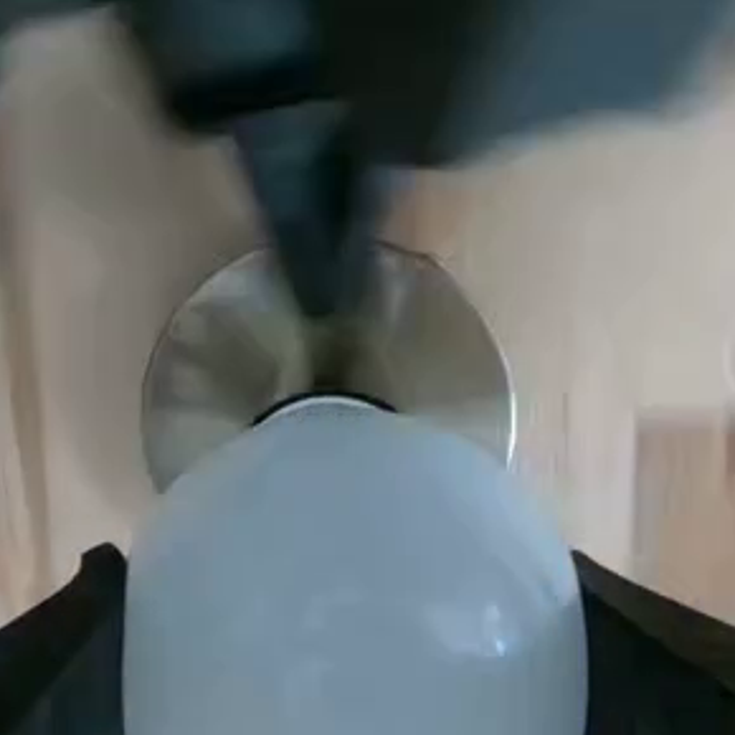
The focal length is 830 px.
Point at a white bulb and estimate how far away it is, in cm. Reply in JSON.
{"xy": [358, 629], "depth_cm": 8.5}
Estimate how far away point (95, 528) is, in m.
0.244
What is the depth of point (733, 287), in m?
0.216
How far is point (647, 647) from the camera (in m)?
0.079
